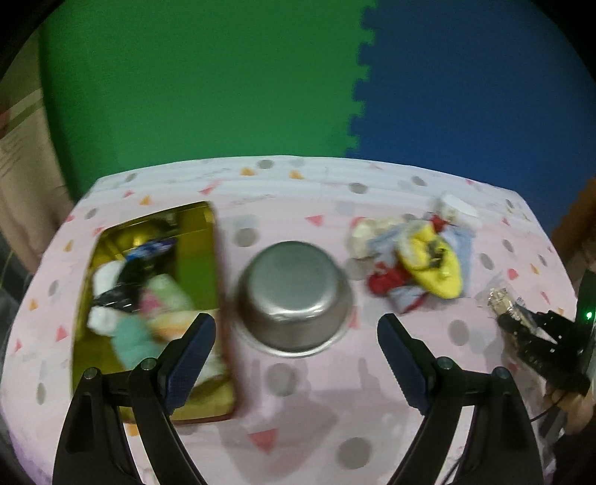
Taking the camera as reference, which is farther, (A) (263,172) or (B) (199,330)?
(A) (263,172)

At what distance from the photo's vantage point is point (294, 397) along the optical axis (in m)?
0.174

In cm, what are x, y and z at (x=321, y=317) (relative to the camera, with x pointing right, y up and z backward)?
(2.1, -5.5, -19.2)

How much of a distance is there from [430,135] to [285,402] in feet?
1.666

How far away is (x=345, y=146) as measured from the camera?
0.419 m

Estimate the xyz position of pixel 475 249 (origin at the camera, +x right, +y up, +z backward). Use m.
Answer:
(0.286, 0.006, -0.287)

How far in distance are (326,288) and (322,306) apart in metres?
0.017

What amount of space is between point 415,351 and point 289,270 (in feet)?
0.477

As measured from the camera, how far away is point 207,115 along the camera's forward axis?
0.359 m

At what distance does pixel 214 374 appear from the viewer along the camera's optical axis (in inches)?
6.10

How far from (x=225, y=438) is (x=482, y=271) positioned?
38.5 centimetres

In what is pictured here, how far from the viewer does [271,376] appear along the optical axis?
18.6cm

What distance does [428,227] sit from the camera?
19.6 centimetres

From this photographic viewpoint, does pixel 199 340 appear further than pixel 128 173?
No

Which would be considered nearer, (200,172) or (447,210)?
(447,210)

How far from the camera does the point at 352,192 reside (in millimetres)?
352

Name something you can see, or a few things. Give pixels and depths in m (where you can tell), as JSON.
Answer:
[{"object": "swab bag", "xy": [507, 306]}, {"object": "gold tin", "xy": [194, 257], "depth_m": 0.264}, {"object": "upturned steel bowl", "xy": [294, 295], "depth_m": 0.195}]

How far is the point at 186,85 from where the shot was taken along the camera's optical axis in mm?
306
